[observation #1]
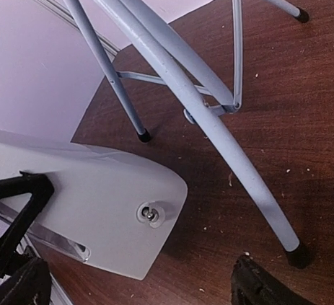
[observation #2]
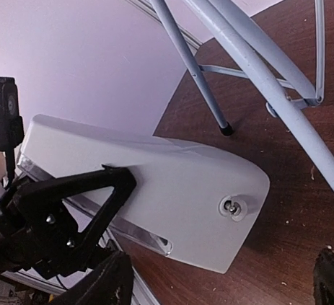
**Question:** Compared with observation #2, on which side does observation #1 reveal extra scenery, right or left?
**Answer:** right

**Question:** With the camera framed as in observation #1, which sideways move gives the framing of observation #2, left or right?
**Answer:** left

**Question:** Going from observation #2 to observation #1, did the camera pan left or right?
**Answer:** right

